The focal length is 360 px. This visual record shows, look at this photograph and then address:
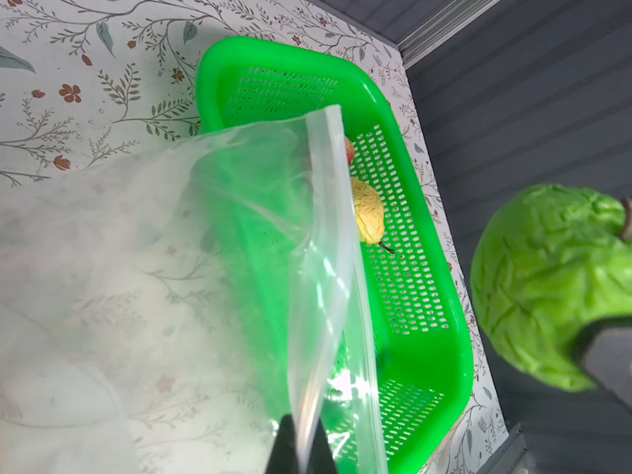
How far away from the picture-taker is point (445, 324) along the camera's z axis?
0.424 metres

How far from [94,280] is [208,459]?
0.530 ft

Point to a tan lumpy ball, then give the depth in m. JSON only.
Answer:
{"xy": [368, 212], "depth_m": 0.414}

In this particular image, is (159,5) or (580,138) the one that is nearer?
(159,5)

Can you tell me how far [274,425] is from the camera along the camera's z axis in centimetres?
32.1

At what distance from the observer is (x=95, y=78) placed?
0.302m

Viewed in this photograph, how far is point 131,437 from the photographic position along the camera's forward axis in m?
0.252

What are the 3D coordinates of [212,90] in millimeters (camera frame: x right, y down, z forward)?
(-80, -106, 269)

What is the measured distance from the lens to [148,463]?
0.849 feet

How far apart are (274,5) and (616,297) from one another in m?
0.529

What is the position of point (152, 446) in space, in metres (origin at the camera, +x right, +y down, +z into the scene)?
(-0.122, 0.145, 0.263)

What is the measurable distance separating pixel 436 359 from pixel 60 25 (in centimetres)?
48.8

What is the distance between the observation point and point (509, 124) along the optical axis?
669 millimetres

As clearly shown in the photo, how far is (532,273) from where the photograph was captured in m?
0.124

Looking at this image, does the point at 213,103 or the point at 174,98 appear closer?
the point at 213,103

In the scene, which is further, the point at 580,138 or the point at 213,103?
the point at 580,138

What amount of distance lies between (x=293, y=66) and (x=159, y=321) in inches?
9.88

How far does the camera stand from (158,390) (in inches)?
10.70
